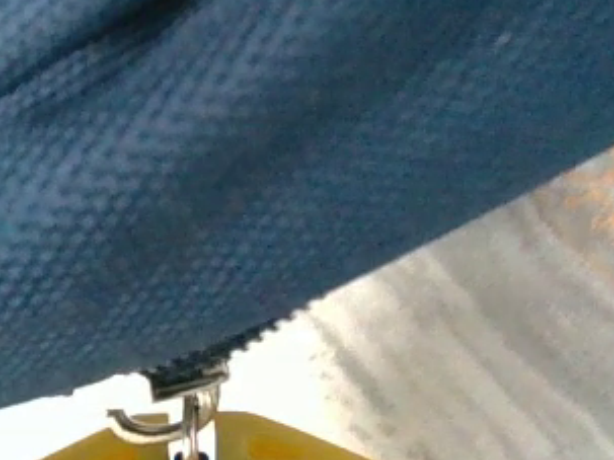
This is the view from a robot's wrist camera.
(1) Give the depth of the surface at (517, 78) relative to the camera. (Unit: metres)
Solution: 0.064
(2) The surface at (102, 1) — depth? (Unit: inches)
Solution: 2.2
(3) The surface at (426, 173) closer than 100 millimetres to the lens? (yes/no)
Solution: yes
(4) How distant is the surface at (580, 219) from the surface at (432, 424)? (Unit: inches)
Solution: 1.5
